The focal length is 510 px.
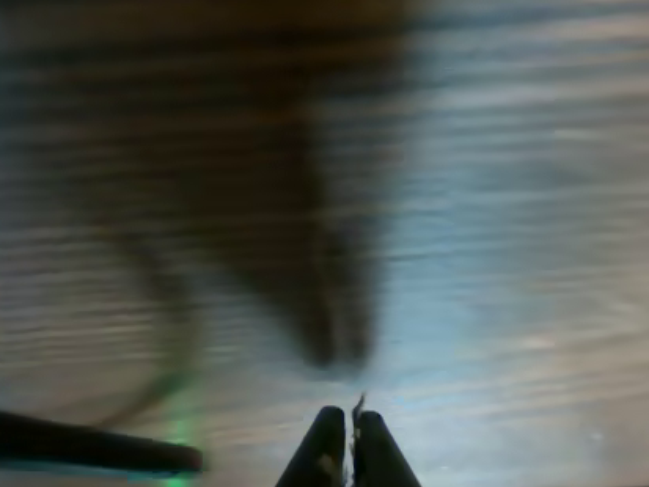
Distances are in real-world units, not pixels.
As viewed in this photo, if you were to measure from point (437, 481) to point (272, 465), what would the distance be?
0.058 metres

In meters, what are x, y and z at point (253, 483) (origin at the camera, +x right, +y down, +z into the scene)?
(-0.023, 0.077, 0.164)

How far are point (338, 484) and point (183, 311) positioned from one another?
0.035 m

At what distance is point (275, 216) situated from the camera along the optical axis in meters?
0.064

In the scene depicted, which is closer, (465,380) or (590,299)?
(590,299)

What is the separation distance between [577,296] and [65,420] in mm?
110

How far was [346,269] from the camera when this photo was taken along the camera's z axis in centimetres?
7.2

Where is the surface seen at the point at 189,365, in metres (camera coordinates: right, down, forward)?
(-0.025, 0.023, 0.096)

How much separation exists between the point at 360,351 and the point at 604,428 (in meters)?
0.086

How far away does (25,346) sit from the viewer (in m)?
0.089

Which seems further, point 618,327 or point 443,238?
point 618,327

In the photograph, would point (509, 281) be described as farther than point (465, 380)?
No

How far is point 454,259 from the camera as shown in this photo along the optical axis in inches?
2.79

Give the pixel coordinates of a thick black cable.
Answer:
[8, 431]

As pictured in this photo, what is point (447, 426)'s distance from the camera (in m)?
0.124

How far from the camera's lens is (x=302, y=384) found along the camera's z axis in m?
0.102

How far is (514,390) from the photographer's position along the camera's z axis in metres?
0.108

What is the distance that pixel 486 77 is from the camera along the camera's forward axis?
0.048m
